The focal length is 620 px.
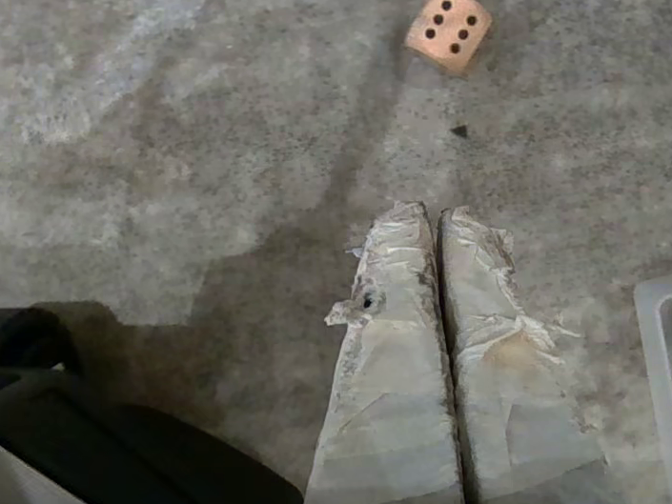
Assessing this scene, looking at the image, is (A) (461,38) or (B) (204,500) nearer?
(B) (204,500)

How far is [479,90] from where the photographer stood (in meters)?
0.48

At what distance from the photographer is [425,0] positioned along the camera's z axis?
480mm

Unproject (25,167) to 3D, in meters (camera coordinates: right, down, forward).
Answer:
(-0.266, -0.072, 0.544)

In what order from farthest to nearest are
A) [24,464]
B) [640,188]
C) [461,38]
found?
[640,188], [461,38], [24,464]

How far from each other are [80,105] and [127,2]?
93 mm

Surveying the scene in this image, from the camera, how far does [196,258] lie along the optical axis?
0.54 metres

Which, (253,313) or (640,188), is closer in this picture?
(640,188)

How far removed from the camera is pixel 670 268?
1.602 feet

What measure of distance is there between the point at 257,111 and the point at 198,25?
83mm

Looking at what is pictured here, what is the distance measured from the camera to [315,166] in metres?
0.51

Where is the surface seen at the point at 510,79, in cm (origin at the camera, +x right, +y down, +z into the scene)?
(13.9, -13.7, 48.1)

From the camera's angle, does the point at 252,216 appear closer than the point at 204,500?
No

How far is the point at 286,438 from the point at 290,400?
37mm

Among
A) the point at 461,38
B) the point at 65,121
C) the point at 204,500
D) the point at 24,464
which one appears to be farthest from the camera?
the point at 65,121

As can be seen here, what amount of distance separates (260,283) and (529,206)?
236 millimetres

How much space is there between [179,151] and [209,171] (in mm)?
29

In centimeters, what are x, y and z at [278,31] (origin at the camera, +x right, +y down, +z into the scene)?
(-4.6, -17.6, 49.8)

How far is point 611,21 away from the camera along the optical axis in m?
0.47

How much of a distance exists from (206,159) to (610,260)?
1.139 ft

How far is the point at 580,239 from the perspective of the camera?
494 mm

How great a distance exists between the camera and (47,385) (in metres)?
0.36

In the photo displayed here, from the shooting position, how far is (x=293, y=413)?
551 millimetres
